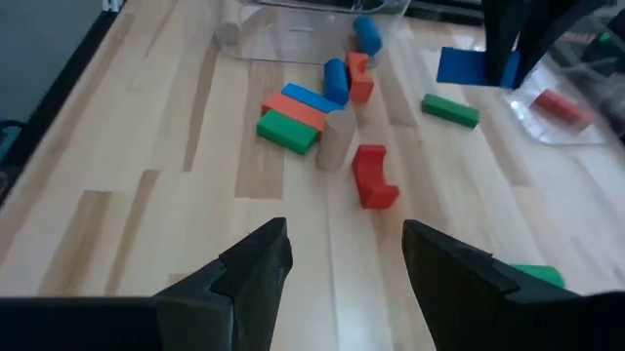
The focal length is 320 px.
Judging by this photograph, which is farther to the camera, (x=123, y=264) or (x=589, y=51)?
(x=589, y=51)

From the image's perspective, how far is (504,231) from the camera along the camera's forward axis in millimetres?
330

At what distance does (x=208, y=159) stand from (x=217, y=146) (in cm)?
1.9

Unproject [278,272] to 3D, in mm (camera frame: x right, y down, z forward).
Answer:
(-11, 27, 91)

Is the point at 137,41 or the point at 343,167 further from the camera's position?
the point at 137,41

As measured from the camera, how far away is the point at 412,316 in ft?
0.862

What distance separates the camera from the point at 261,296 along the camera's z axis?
7.6 cm

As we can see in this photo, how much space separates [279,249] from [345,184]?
24.4cm

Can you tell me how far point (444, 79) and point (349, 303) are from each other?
0.686ft

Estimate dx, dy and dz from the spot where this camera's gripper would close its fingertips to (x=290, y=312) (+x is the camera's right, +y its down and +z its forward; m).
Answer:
(-0.032, 0.088, 0.140)

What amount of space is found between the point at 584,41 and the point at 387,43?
0.424 m

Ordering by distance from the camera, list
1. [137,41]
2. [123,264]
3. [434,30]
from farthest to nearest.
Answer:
[434,30]
[137,41]
[123,264]

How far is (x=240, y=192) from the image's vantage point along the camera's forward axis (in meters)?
0.304

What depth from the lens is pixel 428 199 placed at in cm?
33.9

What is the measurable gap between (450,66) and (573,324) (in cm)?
27.1

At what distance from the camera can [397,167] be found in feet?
1.177

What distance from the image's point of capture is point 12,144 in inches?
11.41

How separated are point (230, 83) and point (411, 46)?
1.011 ft

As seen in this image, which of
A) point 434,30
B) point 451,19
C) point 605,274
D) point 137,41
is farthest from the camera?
point 451,19

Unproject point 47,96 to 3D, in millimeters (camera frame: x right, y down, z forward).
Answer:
(-287, -87, 331)

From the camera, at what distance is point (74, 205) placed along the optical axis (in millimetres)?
268

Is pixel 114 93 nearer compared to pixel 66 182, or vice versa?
pixel 66 182

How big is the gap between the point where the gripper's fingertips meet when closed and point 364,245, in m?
0.193

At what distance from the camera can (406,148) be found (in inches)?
14.89

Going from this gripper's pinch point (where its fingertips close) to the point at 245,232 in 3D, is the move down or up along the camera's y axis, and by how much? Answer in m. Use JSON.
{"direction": "down", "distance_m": 0.031}

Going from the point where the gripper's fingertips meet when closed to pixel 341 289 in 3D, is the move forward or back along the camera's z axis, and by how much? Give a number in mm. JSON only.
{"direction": "forward", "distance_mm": 157}

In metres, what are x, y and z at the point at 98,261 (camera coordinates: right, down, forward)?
(-0.173, 0.066, 0.246)
